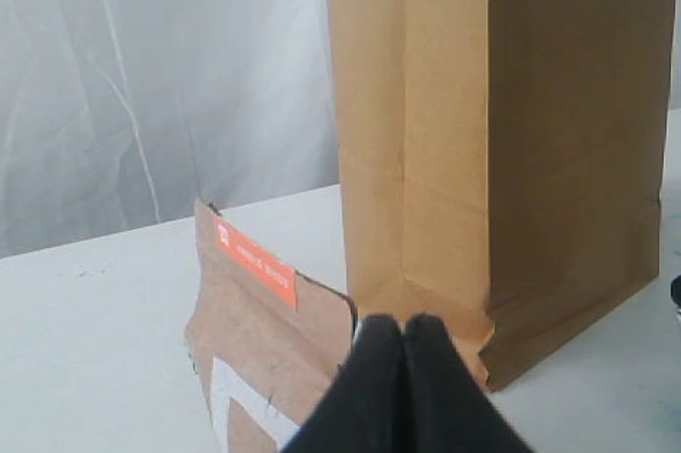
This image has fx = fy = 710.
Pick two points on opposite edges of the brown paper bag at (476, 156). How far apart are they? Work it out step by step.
Actual span ≈ 22.6 cm
Opposite edges: (341, 166), (663, 143)
Span in the image = √((663 - 341)² + (166 - 143)²) = 323 px
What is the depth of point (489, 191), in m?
0.38
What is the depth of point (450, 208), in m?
0.40
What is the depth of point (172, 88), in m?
0.80
